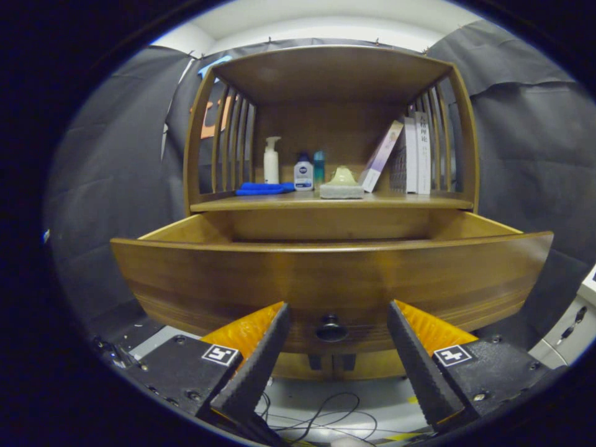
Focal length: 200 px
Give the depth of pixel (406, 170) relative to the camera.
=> Approximately 43.6 cm.
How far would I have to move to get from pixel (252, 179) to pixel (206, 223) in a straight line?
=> Approximately 34.8 cm.
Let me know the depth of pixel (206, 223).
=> The camera is 35.6 cm from pixel (206, 223).
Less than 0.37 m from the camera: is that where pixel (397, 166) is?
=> No
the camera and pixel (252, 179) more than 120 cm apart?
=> No
